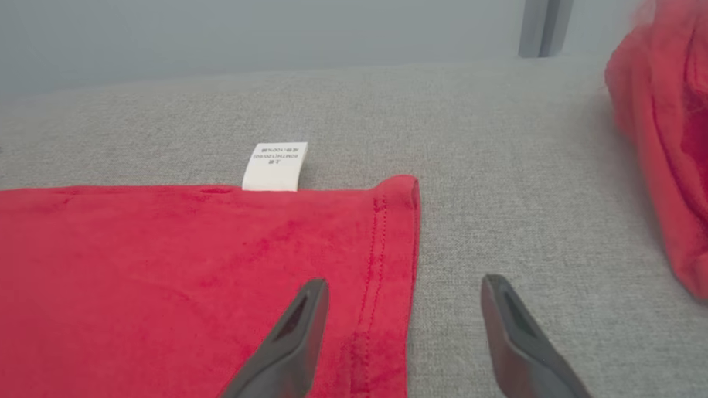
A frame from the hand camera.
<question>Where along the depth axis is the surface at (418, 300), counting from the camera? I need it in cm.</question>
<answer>14.5 centimetres.</answer>
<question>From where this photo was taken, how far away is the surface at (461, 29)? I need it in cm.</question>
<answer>58.9 centimetres.</answer>
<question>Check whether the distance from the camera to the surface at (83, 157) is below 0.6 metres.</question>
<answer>Yes.</answer>
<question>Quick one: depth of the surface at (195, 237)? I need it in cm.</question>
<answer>17.8 centimetres.</answer>
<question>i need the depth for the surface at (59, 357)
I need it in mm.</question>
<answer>139 millimetres.</answer>
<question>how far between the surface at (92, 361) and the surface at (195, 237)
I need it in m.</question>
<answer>0.061 metres.</answer>
